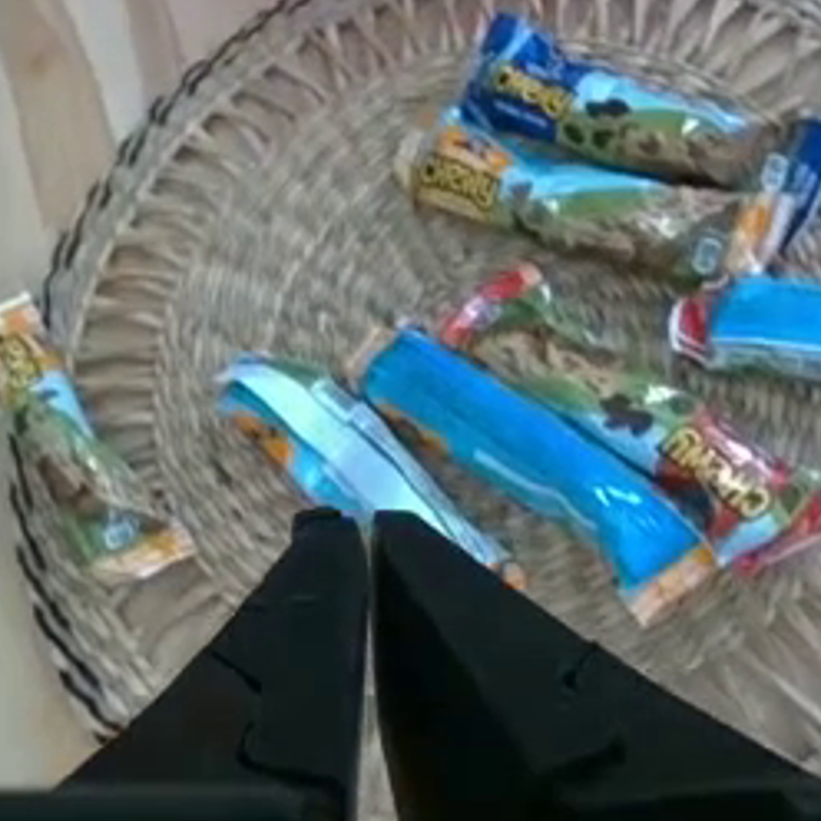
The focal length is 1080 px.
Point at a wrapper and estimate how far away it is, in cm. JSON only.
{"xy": [756, 501], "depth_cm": 29.5}
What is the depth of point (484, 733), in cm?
7.0
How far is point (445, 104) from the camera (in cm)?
41.5
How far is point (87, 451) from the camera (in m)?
0.384
